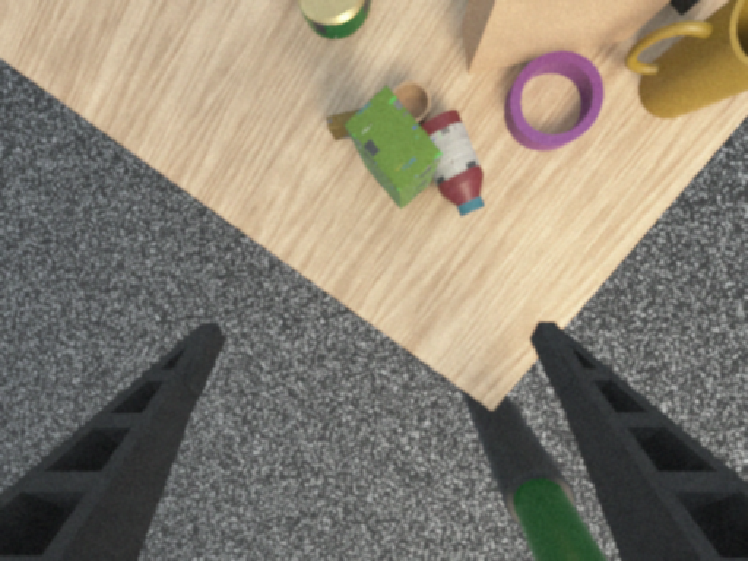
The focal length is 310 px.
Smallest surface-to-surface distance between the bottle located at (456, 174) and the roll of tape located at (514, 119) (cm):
5.3
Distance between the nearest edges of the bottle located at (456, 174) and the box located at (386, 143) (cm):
0.6
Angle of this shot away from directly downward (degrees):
9
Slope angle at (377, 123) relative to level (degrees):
0
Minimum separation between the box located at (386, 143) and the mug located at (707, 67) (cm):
22.4
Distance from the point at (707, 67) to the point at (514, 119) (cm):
15.7
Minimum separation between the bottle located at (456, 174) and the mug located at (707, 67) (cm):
16.6
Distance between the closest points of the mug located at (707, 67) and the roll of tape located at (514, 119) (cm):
2.1
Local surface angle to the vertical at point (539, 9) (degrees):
0
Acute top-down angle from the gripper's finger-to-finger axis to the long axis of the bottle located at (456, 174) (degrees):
66
